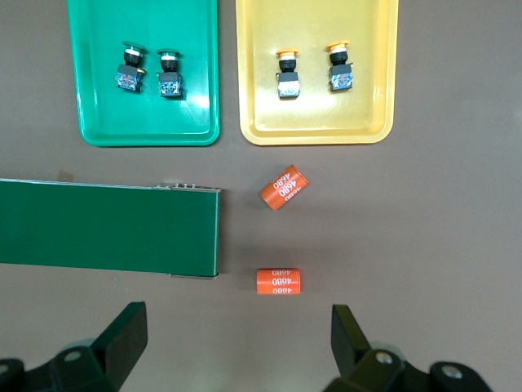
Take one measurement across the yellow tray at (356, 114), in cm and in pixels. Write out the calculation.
Real size ≈ 26.6 cm
Opposite edges: (238, 72), (394, 72)
Size in pixels = 394 - 238 = 156 px
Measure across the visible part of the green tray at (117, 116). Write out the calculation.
Real size ≈ 25.2 cm
Opposite edges: (74, 73), (217, 73)
Size in pixels = 217 - 74 = 143 px
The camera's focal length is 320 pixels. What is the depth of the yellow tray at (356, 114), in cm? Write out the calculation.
Depth = focal length * real size / size in pixels = 320 * 26.6 / 156 = 54.6 cm
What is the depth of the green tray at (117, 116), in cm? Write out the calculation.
Depth = focal length * real size / size in pixels = 320 * 25.2 / 143 = 56.4 cm
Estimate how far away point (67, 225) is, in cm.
54.3
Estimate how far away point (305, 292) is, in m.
0.625
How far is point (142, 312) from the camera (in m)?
0.146
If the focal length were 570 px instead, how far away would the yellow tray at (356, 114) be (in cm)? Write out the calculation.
Depth = focal length * real size / size in pixels = 570 * 26.6 / 156 = 97.2 cm
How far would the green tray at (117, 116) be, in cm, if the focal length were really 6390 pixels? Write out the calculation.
Depth = focal length * real size / size in pixels = 6390 * 25.2 / 143 = 1126.1 cm
